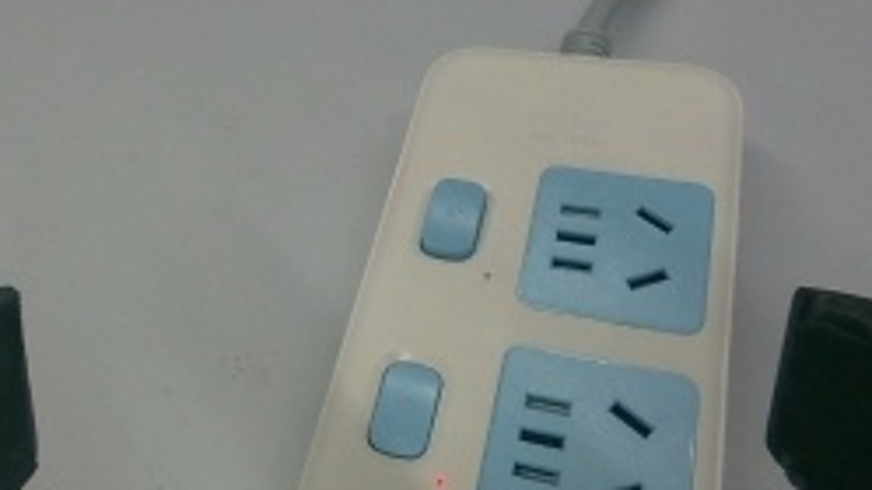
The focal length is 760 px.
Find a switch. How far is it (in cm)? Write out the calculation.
Position in the image: (404, 407)
Edges: (393, 457), (416, 365)
Size in the image = √((416 - 393)² + (457 - 365)²) = 95 px
Physical size ≈ 1.8 cm
Depth = focal length · physical size / size in the image = 760 · 1.8 / 95 = 14.4 cm
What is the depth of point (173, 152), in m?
0.224
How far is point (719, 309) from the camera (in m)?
0.138
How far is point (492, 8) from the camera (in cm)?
22.8
